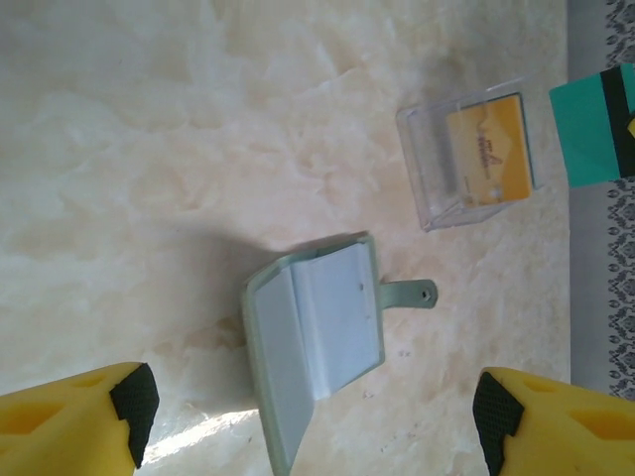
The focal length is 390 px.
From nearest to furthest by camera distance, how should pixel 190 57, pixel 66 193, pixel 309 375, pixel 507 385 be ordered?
pixel 507 385 < pixel 66 193 < pixel 190 57 < pixel 309 375

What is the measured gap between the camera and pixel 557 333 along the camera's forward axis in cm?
58.5

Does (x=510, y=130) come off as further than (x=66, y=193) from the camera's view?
Yes

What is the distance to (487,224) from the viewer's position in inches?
17.01

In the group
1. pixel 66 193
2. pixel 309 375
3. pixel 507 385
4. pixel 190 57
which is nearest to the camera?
pixel 507 385

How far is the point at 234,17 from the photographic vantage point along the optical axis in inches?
8.88

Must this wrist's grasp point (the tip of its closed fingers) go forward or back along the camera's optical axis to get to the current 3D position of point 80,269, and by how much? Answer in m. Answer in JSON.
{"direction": "forward", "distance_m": 0.083}

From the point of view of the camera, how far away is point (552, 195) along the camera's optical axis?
0.56 m

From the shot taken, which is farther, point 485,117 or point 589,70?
point 589,70

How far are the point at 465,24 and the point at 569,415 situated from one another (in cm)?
43.0

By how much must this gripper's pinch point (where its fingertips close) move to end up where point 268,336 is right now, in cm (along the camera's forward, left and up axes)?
(10.3, 2.2, -1.4)

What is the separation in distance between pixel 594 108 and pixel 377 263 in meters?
0.21

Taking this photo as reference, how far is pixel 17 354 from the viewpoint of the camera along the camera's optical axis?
6.37 inches

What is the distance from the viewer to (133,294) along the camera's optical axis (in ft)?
0.63

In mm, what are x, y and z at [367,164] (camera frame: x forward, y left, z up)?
(302, -44, 60)

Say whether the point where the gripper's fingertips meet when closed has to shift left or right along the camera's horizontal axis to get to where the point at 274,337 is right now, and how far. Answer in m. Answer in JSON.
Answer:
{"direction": "left", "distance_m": 0.020}

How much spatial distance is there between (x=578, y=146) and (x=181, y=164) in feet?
1.02

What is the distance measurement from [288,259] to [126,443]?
172 mm

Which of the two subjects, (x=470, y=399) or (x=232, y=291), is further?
(x=470, y=399)

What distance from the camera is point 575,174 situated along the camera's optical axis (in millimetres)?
323

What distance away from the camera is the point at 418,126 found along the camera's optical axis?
0.34 m

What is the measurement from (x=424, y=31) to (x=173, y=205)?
283 mm

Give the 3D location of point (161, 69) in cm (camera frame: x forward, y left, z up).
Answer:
(19.9, 7.7, 8.8)

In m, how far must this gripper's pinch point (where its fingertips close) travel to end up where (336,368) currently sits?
0.18

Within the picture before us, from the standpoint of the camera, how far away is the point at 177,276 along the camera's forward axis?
0.21 metres

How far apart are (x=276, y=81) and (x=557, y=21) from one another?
545 millimetres

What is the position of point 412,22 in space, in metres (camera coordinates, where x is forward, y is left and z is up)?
(0.337, -0.088, 0.191)
